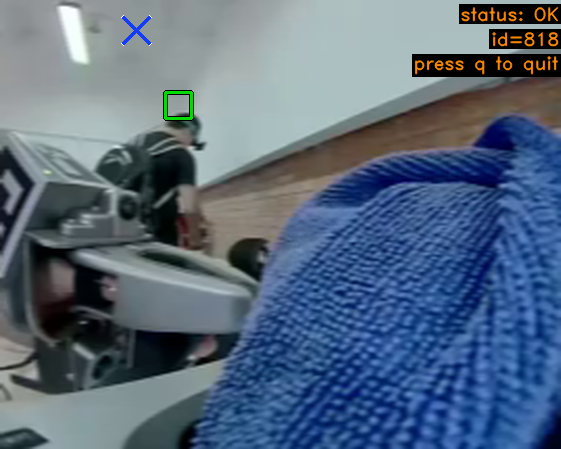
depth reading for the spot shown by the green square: 4.08m
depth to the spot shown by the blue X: 3.05m
